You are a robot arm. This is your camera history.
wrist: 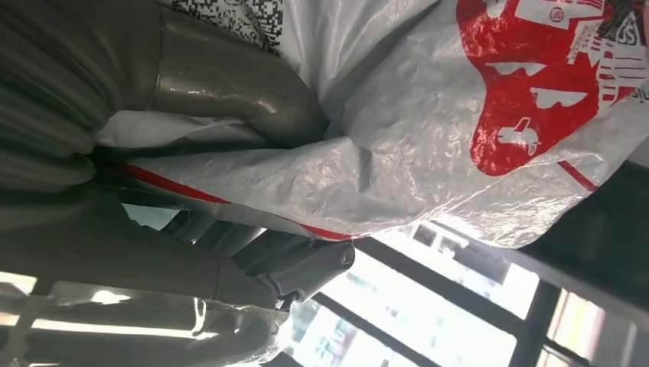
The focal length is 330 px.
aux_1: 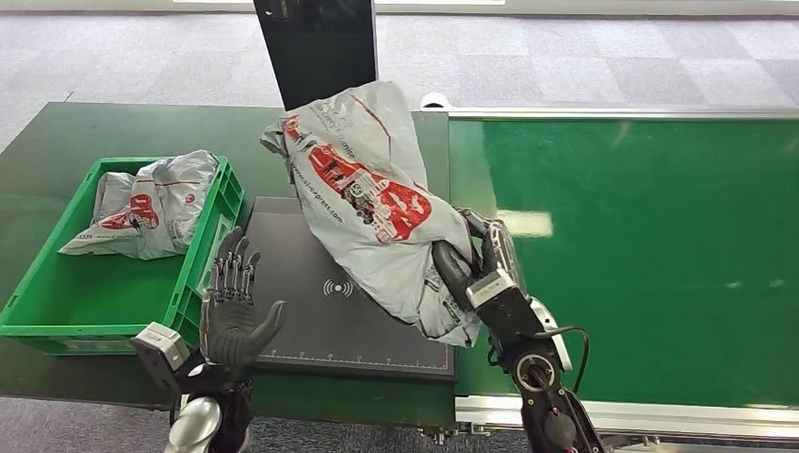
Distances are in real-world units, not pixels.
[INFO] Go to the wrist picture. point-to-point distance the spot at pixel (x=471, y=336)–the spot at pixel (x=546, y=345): 0.52 metres.
